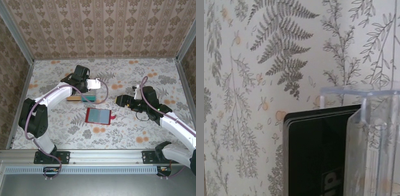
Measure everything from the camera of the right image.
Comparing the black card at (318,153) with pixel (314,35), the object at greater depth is pixel (314,35).
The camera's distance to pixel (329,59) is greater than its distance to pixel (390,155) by thirty-three millimetres.
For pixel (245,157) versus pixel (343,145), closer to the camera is pixel (343,145).
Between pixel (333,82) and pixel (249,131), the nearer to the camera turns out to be pixel (333,82).
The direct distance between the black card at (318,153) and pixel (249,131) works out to two hundred eighteen millimetres.
